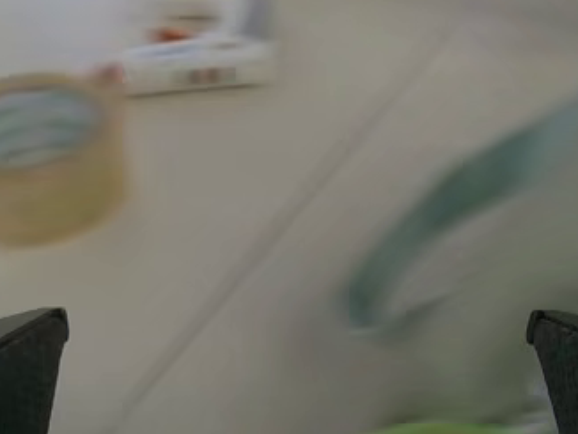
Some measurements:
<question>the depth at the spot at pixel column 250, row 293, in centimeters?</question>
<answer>34.2 cm</answer>
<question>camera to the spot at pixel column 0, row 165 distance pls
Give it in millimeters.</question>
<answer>350 mm</answer>
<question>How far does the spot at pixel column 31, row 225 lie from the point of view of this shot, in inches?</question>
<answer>13.8 in</answer>
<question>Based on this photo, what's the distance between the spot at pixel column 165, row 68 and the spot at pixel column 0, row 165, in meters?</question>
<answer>0.138 m</answer>
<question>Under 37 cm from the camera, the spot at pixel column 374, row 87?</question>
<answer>no</answer>
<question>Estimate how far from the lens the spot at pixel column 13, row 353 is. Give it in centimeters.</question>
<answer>7.6 cm</answer>
